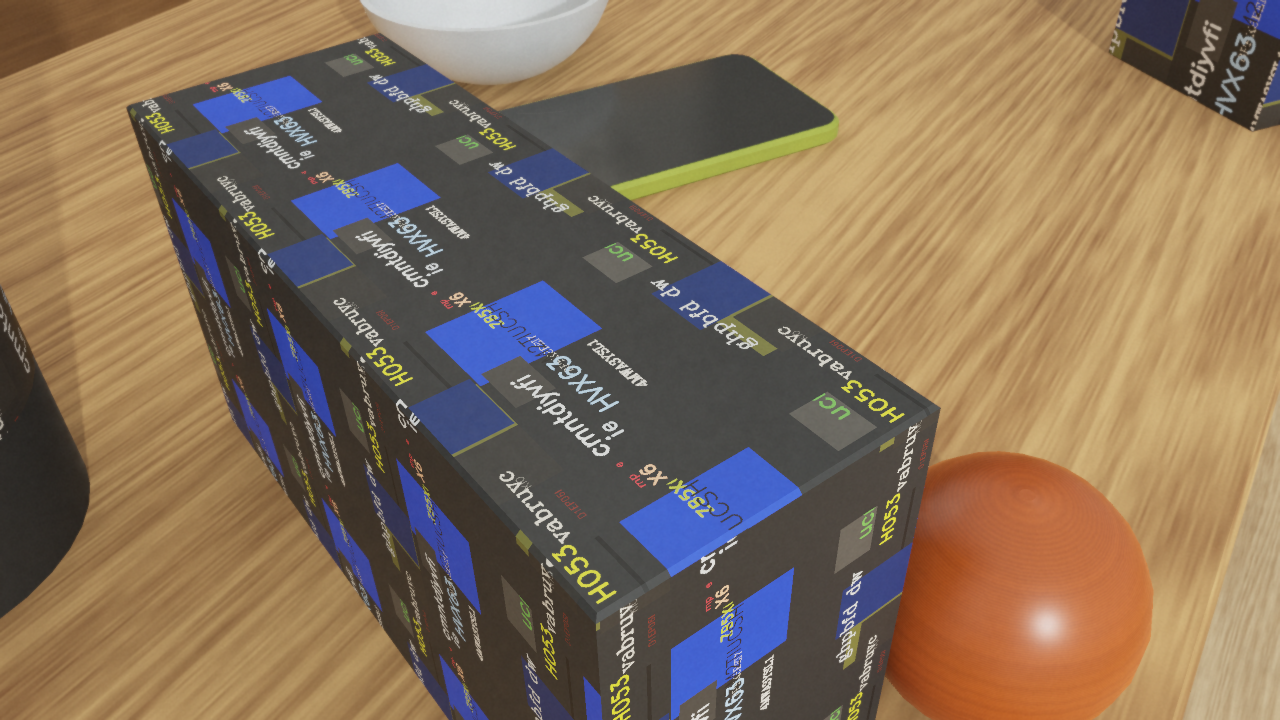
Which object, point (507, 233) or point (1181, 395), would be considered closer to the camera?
point (507, 233)

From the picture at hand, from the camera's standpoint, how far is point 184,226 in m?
0.248

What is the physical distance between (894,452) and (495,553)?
60 mm

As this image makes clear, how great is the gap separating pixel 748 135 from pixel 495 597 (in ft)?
0.930

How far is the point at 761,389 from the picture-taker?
0.167m

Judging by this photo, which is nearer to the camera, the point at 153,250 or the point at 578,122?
the point at 153,250

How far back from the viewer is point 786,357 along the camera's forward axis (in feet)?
0.569

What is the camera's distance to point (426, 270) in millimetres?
194

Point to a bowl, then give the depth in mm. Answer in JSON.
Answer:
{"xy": [487, 46], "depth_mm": 431}

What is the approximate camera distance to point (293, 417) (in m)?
0.236

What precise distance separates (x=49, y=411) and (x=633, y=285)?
16.5 centimetres

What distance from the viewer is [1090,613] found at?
0.194m

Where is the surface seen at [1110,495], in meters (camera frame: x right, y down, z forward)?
(0.120, 0.035, 0.280)

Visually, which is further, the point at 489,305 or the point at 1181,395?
the point at 1181,395

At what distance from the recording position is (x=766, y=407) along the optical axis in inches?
6.47

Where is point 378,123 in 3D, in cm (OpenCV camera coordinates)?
(-5.6, -5.1, 23.7)

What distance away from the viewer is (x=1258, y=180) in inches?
15.71

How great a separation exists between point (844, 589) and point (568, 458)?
53 millimetres
